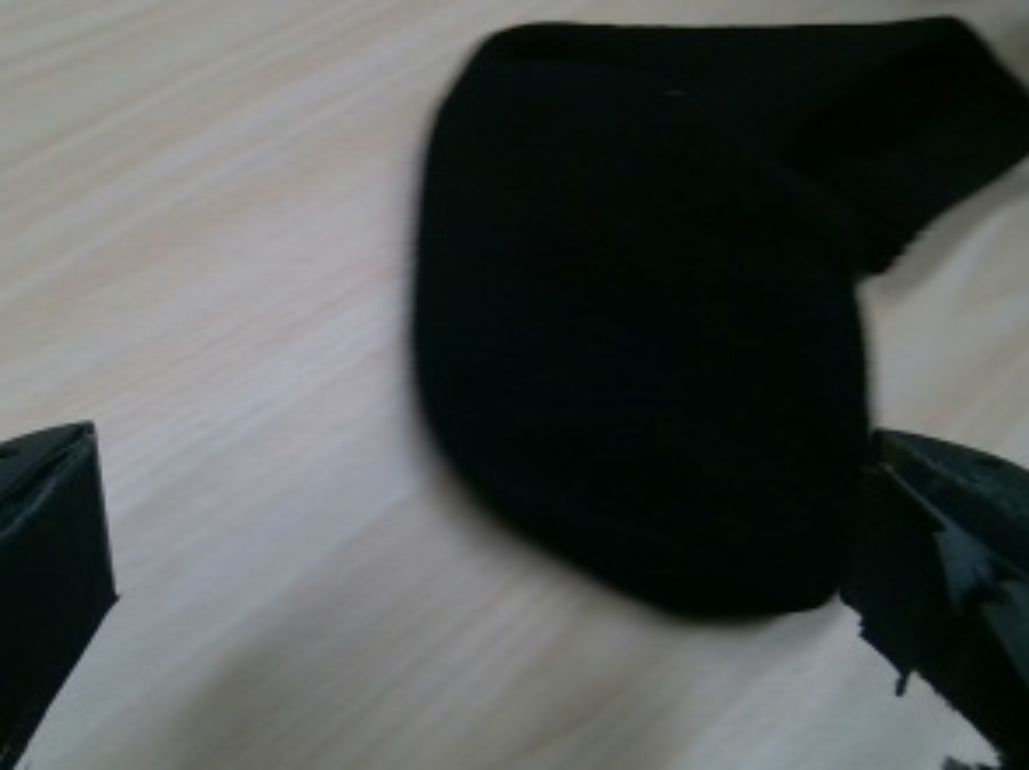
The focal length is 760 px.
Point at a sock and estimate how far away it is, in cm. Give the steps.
Pixel: (687, 173)
Opposite edges: (431, 138), (862, 340)
Size in the image = sqrt((862 - 431)^2 + (340 - 138)^2) = 476 px
Real size ≈ 10.0 cm
Depth = focal length * real size / size in the image = 760 * 10.0 / 476 = 16.0 cm
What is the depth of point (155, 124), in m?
0.180
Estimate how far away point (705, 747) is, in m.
0.117
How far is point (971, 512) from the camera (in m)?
0.072
